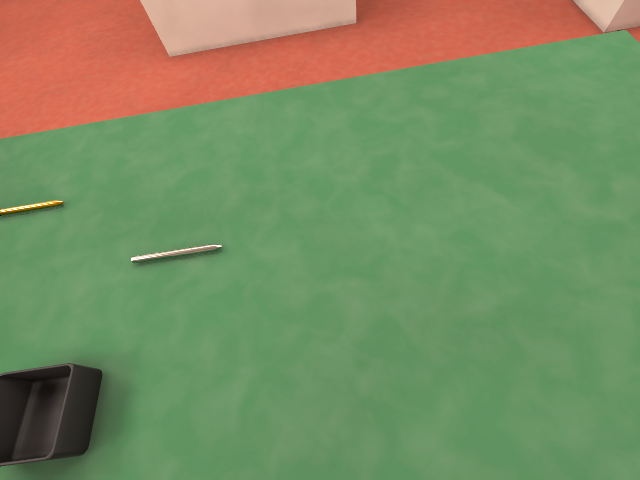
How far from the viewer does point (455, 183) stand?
481 mm

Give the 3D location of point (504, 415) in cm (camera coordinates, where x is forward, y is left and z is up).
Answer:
(33.8, -18.9, -18.0)

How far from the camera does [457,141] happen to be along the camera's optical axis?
0.518 m

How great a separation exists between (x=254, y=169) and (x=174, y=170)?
13.9 centimetres

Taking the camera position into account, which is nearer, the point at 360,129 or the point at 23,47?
the point at 360,129

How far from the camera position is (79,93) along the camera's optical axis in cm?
210.3

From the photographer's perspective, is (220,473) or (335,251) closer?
(220,473)

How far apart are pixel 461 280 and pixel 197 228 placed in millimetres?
374

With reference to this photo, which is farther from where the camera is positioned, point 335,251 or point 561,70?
point 561,70

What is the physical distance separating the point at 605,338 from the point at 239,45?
2426mm

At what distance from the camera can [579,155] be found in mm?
481

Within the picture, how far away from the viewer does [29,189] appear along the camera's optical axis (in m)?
0.570

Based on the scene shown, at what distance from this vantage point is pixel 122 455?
358 millimetres

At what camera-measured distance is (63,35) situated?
248.5 centimetres

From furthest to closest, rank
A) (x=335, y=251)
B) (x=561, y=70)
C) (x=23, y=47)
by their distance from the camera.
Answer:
(x=23, y=47) → (x=561, y=70) → (x=335, y=251)

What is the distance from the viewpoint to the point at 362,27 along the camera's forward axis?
2114mm

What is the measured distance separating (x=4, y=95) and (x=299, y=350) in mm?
2943

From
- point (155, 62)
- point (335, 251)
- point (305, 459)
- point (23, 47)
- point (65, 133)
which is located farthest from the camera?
point (23, 47)

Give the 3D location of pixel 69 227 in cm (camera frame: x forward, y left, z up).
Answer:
(52.0, 39.5, 2.0)

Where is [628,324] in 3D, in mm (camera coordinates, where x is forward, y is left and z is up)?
(366, -343, -94)

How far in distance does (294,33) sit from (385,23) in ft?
1.928

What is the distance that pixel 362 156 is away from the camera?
52.5 cm

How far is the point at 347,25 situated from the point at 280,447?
2423 mm
